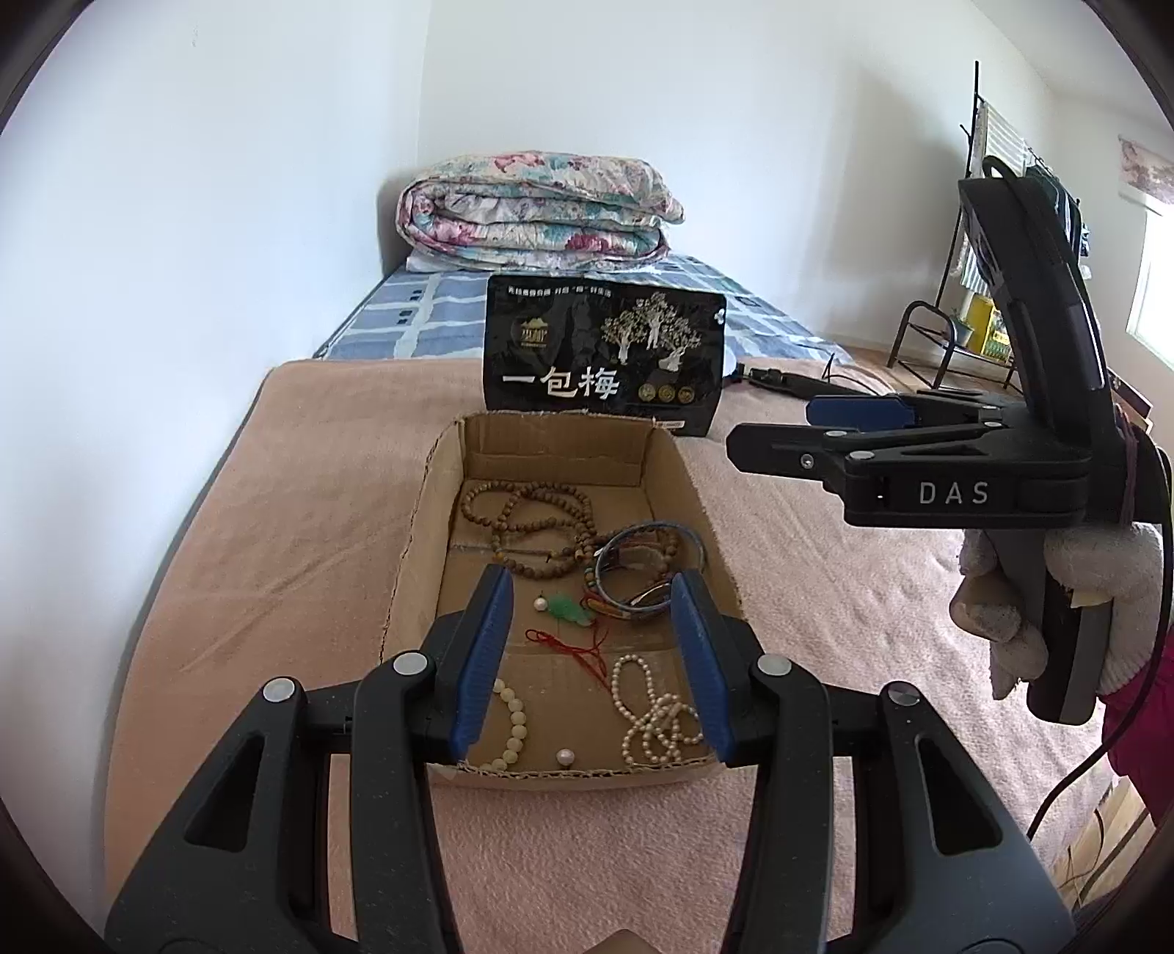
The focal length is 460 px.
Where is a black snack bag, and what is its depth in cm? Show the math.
Location: (572, 343)
Edges: (485, 337), (721, 366)
Span in the image = √((721 − 485)² + (366 − 337)²) = 238 px
Physical span ≈ 23.3 cm
Depth = focal length × physical span ÷ span in the image = 460 × 23.3 ÷ 238 = 45.0 cm
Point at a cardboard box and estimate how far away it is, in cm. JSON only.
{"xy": [621, 461], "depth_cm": 37.8}
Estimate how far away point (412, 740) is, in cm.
6.1
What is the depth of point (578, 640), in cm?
26.1
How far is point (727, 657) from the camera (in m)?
0.083
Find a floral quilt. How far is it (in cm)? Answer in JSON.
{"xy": [515, 210], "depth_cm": 100.2}
